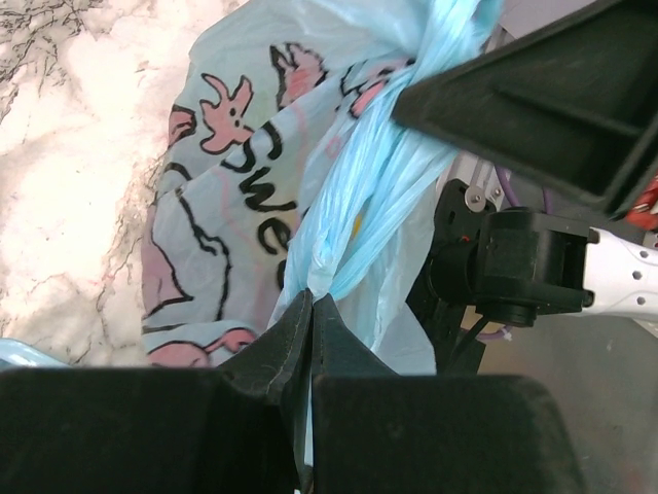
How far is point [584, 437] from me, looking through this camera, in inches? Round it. approx. 19 in
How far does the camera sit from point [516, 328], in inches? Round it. approx. 18 in
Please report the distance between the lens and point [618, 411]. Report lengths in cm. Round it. approx. 52 cm
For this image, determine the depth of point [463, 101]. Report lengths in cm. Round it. approx. 14 cm
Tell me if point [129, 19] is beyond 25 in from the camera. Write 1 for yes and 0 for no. 0
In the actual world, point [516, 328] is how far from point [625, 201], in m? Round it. approx. 0.37 m
